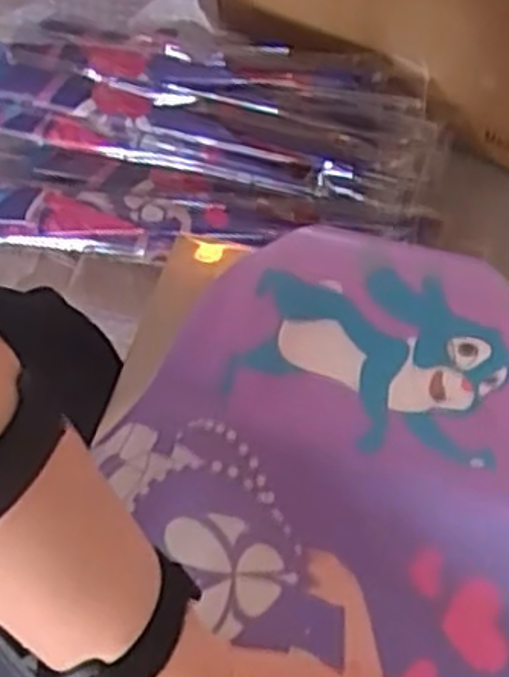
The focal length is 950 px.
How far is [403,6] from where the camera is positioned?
4.092 feet

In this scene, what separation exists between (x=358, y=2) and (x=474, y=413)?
926 millimetres

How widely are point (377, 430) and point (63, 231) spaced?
2.249 ft

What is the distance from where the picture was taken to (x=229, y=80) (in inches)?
45.51

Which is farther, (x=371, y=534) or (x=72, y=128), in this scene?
(x=72, y=128)

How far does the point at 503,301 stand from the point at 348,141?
59.2 cm

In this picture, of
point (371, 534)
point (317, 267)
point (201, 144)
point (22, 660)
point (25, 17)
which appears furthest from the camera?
point (25, 17)

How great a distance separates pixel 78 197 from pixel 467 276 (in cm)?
65.5

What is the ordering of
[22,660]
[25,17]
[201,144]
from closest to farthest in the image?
1. [22,660]
2. [201,144]
3. [25,17]

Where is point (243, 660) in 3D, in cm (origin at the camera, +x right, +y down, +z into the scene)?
(-0.5, 15.2, 46.9)

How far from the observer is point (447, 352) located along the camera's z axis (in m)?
0.556

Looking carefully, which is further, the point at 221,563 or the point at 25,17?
the point at 25,17

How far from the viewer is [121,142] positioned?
3.745 ft

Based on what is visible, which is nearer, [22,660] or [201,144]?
[22,660]

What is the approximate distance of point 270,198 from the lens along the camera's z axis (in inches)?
43.53

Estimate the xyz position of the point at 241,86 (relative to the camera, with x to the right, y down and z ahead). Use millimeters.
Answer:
(-16, -313, 1151)

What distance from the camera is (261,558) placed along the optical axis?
0.513m

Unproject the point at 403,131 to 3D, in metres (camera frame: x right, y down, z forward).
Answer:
(0.179, -0.249, 1.119)

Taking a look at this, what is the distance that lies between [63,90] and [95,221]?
0.603 feet

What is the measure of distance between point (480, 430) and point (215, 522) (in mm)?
152

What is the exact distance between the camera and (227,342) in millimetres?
564

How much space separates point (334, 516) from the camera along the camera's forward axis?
1.701 ft

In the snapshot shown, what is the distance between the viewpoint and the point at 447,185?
1134mm
